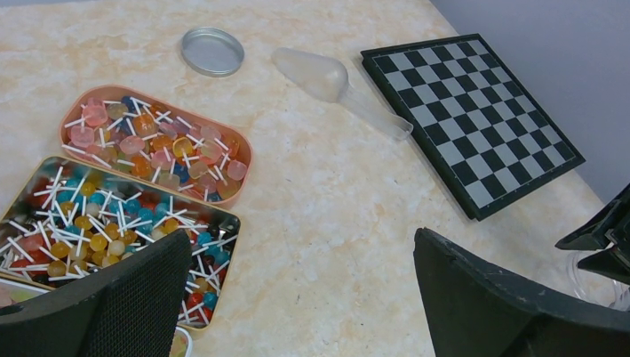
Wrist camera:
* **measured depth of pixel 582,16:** 66.8cm
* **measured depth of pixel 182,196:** 36.7cm
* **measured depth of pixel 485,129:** 63.7cm
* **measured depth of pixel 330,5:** 69.6cm
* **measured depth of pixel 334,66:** 55.6cm
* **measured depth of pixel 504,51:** 78.5cm
